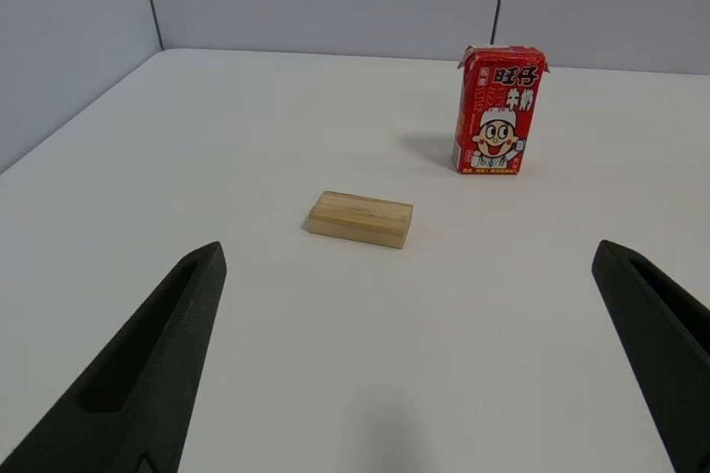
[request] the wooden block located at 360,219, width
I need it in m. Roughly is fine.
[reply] The wooden block located at 360,219 is approximately 0.03 metres in width.
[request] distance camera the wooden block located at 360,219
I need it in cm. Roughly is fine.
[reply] Looking through the camera, the wooden block located at 360,219 is about 30 centimetres away.
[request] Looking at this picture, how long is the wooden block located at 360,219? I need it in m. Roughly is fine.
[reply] Lengthwise, the wooden block located at 360,219 comes in at around 0.06 metres.
